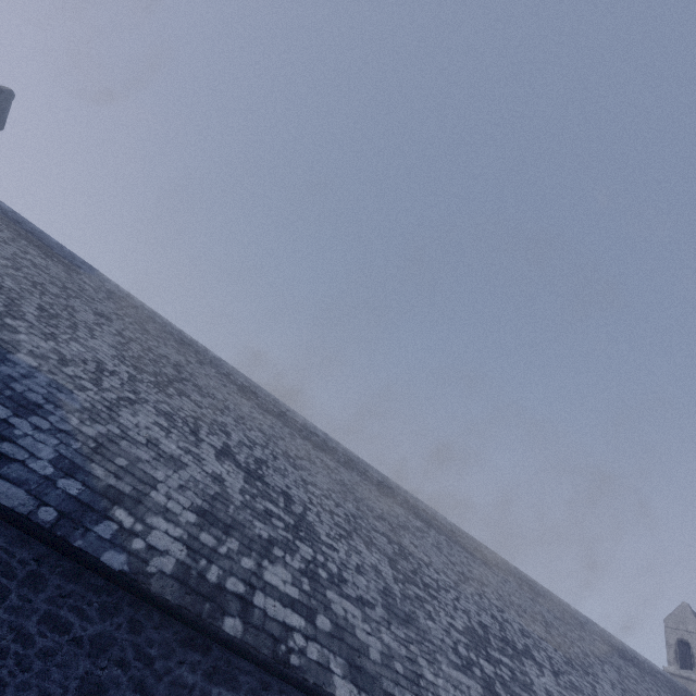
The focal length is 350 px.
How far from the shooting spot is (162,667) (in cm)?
492

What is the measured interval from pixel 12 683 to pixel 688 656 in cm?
2977

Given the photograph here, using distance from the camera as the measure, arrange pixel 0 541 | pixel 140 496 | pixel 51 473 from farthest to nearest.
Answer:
1. pixel 140 496
2. pixel 51 473
3. pixel 0 541

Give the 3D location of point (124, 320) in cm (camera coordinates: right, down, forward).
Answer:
(-728, -90, 1134)

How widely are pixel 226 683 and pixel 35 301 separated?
31.0 feet

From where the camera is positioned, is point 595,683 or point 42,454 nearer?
point 42,454

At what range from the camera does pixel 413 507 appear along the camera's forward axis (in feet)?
47.5

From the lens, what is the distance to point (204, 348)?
13500mm

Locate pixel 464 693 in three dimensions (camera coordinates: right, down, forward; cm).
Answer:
(249, 734, 740)

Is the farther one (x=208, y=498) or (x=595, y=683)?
(x=595, y=683)

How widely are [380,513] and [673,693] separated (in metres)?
17.0

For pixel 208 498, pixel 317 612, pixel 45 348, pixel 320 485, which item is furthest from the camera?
pixel 320 485

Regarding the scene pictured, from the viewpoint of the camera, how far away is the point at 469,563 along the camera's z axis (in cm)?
1338

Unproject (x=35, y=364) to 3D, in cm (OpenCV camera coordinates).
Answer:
(-642, 35, 714)

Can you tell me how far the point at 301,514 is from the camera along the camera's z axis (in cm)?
893

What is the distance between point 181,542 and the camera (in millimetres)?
6000

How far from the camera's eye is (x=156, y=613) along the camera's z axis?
5129 mm

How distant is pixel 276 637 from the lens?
5688 mm

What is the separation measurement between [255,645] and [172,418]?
207 inches

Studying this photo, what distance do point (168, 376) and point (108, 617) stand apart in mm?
6364

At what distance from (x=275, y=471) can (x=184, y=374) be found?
14.0ft

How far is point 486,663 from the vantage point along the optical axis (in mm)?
8742
